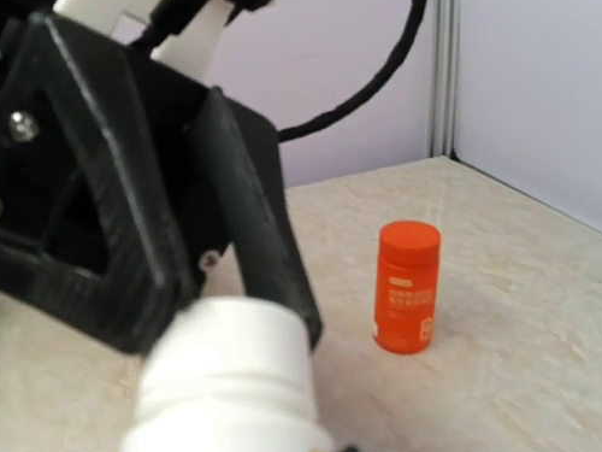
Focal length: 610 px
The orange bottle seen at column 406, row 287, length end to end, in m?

0.117 m

